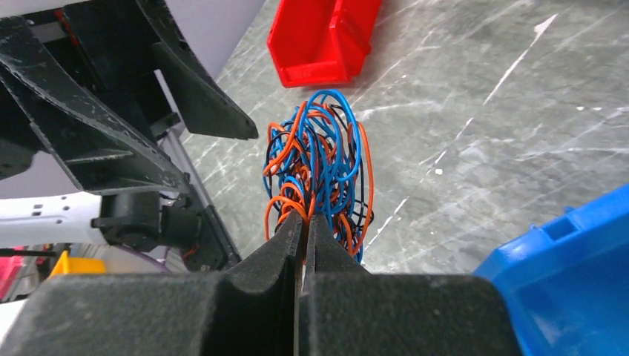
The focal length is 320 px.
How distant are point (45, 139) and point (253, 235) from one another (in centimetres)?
30.2

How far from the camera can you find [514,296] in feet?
0.796

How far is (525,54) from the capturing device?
0.298m

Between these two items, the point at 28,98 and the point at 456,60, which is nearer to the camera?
the point at 28,98

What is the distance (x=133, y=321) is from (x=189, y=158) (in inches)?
25.82

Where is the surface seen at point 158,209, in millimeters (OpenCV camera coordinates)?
(-232, 47, 458)

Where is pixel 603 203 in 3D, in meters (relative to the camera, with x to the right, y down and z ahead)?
(0.131, 0.012, 0.147)

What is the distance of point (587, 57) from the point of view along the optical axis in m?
0.267

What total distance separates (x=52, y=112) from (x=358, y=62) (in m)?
0.321

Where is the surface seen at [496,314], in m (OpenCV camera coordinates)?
(0.017, 0.013, 0.031)

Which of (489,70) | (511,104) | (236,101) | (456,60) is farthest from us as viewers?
(236,101)

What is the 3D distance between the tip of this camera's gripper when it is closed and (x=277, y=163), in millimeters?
30

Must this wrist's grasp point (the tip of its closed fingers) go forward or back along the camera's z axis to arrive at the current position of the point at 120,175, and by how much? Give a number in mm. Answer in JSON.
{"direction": "forward", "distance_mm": 53}

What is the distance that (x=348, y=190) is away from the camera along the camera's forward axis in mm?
154

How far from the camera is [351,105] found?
0.412 m

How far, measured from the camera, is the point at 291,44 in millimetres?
455

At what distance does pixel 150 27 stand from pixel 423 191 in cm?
26.8

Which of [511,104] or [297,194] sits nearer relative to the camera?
[297,194]

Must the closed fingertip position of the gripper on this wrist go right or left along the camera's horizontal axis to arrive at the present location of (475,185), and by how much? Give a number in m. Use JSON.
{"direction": "right", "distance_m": 0.147}

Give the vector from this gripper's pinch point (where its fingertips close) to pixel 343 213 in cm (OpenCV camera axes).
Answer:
(1.7, -0.1, 0.4)

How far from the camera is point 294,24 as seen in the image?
1.489ft

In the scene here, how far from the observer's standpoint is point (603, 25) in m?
0.266

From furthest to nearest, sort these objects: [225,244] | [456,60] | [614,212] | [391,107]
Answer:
[225,244]
[391,107]
[456,60]
[614,212]

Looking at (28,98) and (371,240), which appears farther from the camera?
(371,240)

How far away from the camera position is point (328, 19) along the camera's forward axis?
492mm

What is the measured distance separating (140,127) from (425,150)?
0.258 metres

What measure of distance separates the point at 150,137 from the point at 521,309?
30.2cm
